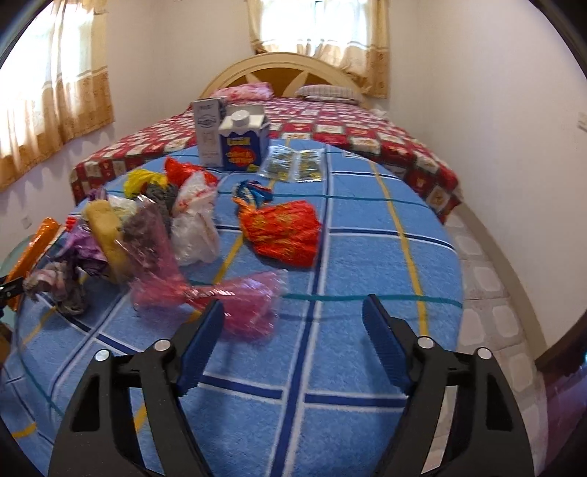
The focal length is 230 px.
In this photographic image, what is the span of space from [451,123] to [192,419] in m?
2.29

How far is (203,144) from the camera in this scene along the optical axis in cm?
36.2

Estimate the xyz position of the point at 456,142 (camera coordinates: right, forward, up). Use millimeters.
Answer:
(1403, 1400, 835)

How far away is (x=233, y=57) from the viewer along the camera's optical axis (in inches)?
73.50

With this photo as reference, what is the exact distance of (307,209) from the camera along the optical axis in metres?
0.20

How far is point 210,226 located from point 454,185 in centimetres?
70.4

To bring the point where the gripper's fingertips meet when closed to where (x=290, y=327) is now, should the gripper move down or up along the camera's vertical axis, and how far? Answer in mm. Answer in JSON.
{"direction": "down", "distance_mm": 19}

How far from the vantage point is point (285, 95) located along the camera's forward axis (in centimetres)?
208.9

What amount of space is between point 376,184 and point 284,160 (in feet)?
0.51

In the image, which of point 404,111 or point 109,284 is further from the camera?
point 404,111

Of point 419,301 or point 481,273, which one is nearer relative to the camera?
point 419,301

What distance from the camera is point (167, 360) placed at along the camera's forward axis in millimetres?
62

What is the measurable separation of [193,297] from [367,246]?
15.0 centimetres

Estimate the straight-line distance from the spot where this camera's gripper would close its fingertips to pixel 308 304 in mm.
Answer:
28

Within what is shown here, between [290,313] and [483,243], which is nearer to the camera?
[290,313]

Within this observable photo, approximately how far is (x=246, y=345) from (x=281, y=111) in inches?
47.74

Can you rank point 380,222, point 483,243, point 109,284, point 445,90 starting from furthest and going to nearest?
point 445,90
point 483,243
point 380,222
point 109,284

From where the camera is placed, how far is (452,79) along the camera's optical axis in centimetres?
120.0

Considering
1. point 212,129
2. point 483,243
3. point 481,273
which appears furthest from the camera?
point 483,243

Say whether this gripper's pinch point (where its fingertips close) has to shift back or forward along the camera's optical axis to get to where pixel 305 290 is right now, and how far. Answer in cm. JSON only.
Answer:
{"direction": "forward", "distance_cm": 3.6}

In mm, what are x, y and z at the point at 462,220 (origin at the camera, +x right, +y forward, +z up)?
(1335, 1383, 157)

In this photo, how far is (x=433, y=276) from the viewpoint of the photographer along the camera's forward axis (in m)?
0.16

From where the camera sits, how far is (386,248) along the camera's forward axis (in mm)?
195

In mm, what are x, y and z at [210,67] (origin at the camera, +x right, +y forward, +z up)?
(-934, 1944, 2024)

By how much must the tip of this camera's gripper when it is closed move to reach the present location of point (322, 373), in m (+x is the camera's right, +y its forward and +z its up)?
(0.016, -0.021, -0.036)

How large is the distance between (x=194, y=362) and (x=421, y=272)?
0.581 ft

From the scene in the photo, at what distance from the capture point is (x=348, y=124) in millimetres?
687
